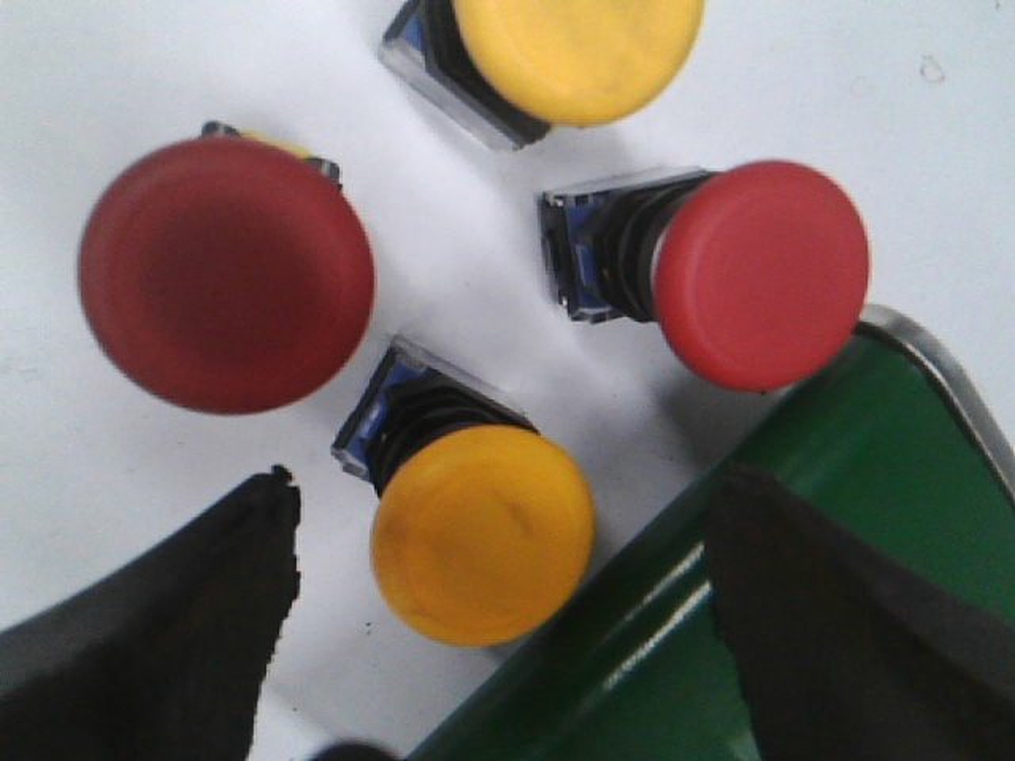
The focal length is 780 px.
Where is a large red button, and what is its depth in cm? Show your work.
Pixel: (227, 275)
Endpoints: (183, 406), (270, 145)
Size in pixels = sqrt((270 - 183)^2 + (406 - 145)^2) = 275 px
Actual size ≈ 3.8 cm
Distance from the camera = focal length * actual size / size in pixels = 780 * 3.8 / 275 = 10.8 cm
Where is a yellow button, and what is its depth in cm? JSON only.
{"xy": [479, 535], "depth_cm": 12.8}
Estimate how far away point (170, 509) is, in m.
0.19
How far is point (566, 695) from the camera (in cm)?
14.5
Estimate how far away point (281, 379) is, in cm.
11.0
